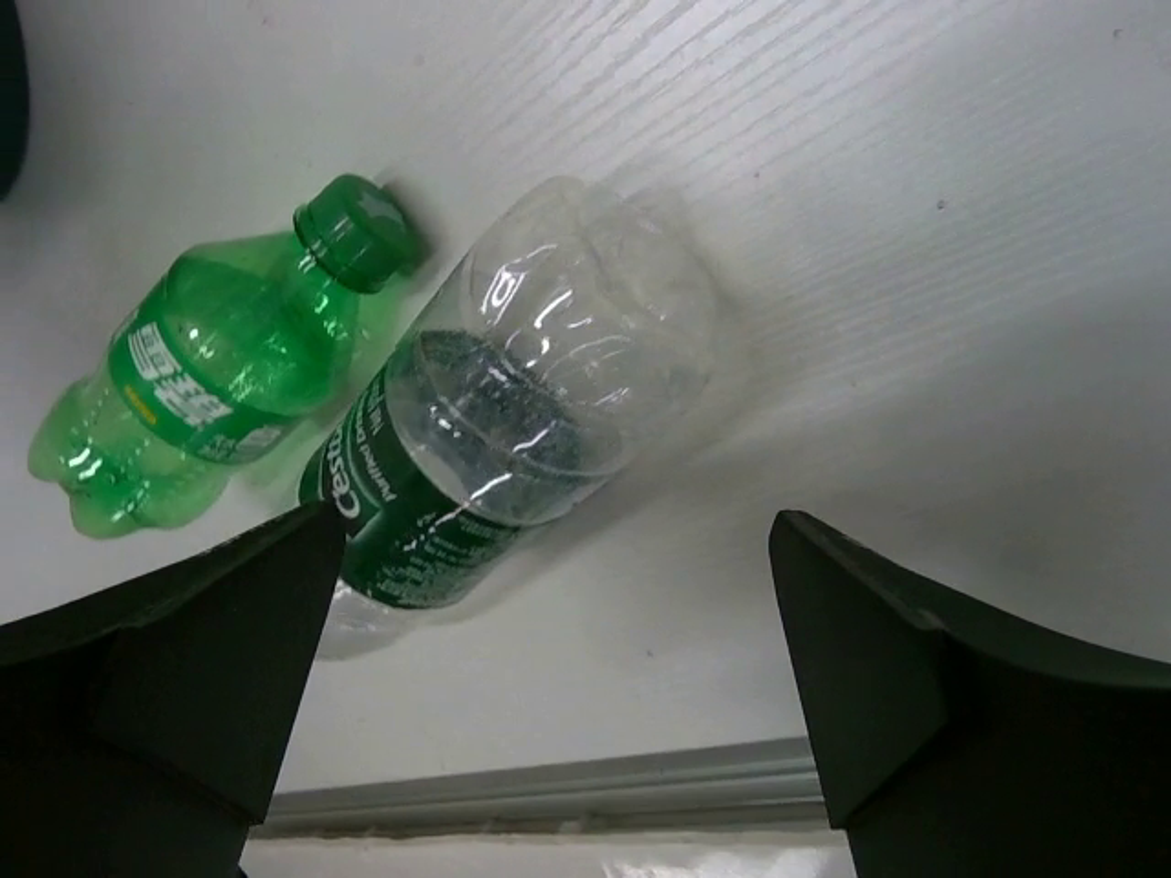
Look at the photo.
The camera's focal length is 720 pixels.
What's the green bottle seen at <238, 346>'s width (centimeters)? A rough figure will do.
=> About 6 centimeters, judging by the image.
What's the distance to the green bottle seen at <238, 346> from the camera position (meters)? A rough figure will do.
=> Close to 0.21 meters.
